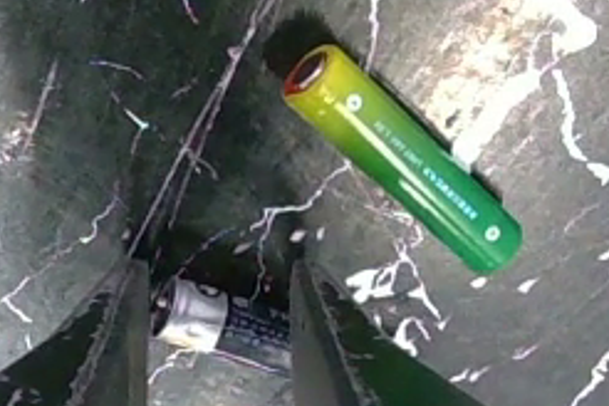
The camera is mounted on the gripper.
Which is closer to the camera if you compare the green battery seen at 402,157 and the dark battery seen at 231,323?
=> the green battery
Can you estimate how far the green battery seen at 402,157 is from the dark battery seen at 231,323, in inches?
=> 1.6 in
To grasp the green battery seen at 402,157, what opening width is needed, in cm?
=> 1.0 cm
